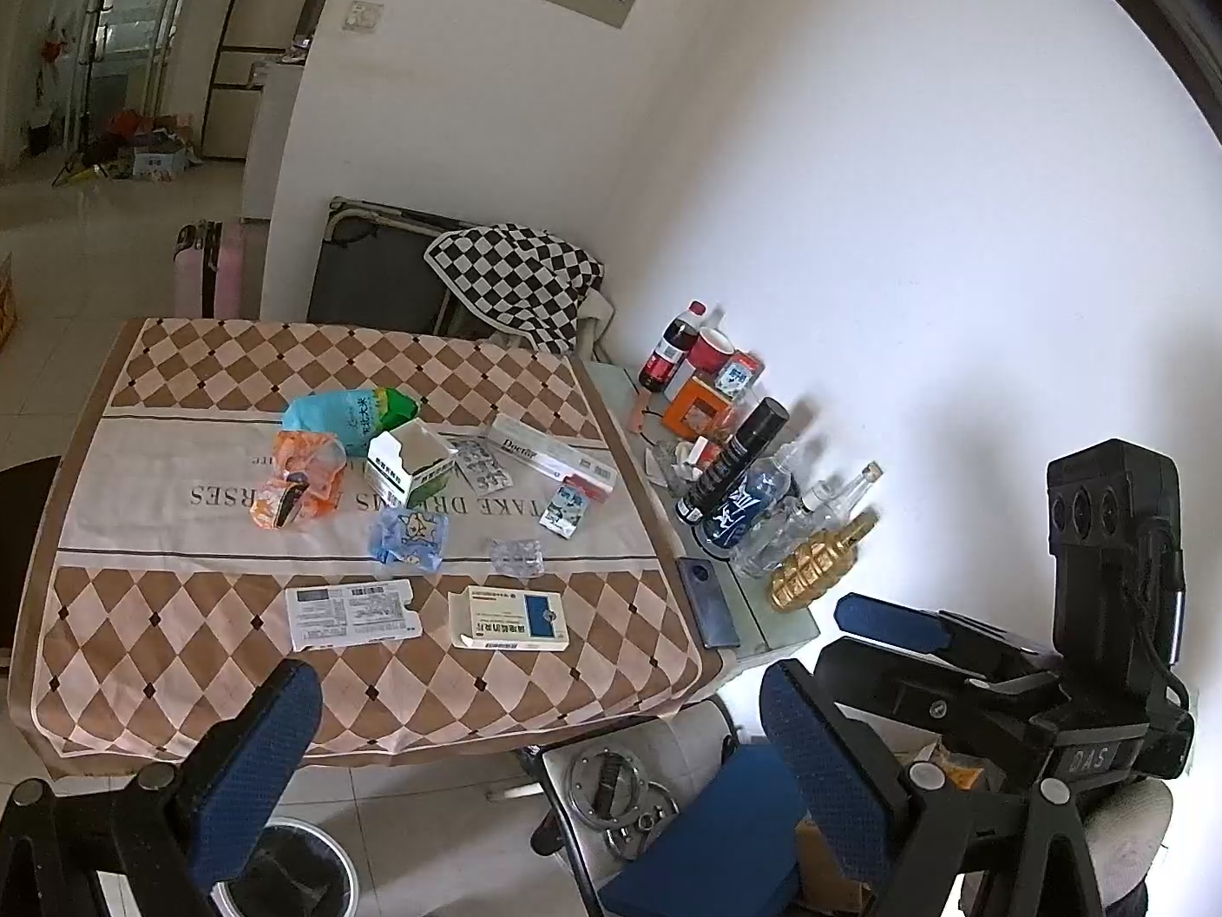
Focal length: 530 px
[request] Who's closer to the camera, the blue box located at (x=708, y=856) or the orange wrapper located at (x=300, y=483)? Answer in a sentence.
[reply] Of the blue box located at (x=708, y=856) and the orange wrapper located at (x=300, y=483), nearest the camera position is the orange wrapper.
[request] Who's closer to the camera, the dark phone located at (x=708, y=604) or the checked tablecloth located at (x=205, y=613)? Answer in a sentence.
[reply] Of the dark phone located at (x=708, y=604) and the checked tablecloth located at (x=205, y=613), nearest the camera position is the checked tablecloth.
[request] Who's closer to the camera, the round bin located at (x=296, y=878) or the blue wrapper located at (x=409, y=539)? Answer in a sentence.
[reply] Of the round bin located at (x=296, y=878) and the blue wrapper located at (x=409, y=539), nearest the camera position is the blue wrapper.
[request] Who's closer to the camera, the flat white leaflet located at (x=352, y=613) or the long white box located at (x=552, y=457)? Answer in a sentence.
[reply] Of the flat white leaflet located at (x=352, y=613) and the long white box located at (x=552, y=457), nearest the camera position is the flat white leaflet.
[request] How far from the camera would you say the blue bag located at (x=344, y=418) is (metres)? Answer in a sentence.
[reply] Measured from the camera, the blue bag located at (x=344, y=418) is 0.683 metres away.
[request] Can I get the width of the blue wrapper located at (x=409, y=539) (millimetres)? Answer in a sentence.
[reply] Edge to edge, the blue wrapper located at (x=409, y=539) spans 92 millimetres.
